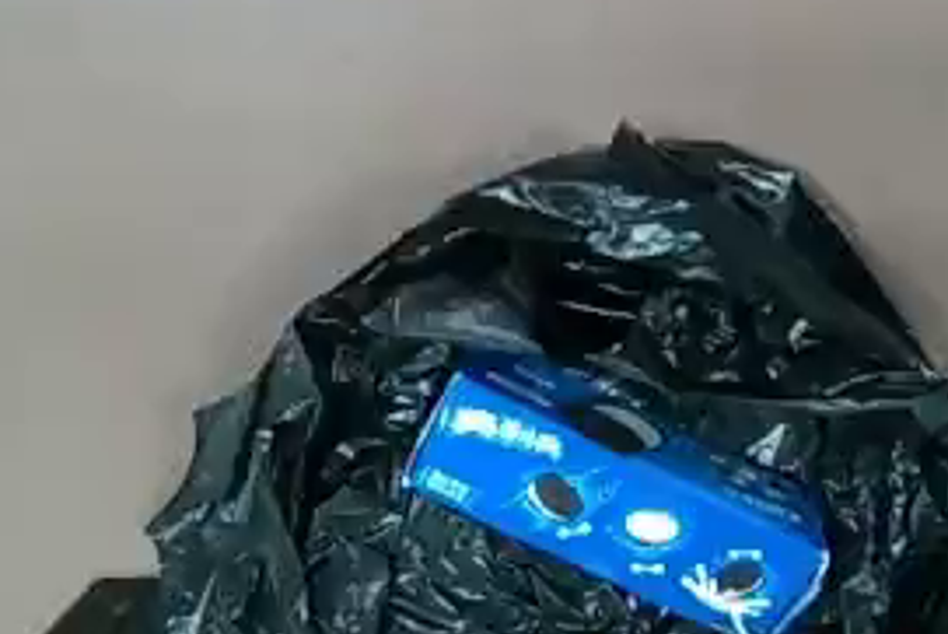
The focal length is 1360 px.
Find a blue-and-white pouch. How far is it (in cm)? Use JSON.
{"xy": [620, 502], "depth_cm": 56.3}
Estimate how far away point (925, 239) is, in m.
0.611
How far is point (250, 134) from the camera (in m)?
0.598
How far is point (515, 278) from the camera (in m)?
0.519
